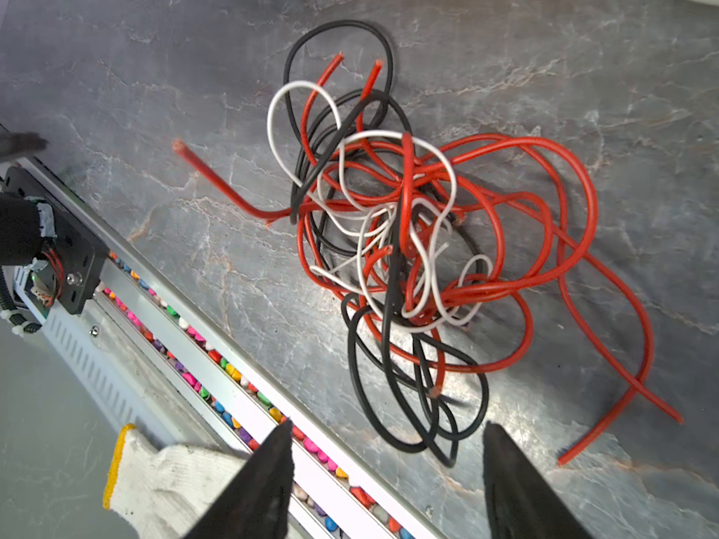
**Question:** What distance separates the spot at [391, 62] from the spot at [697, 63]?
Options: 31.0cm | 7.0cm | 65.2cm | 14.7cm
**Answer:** 14.7cm

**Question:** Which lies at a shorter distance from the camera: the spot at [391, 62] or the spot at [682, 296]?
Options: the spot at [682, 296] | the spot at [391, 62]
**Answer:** the spot at [682, 296]

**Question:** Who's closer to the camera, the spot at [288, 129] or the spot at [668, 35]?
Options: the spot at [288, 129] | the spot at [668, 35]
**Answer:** the spot at [668, 35]

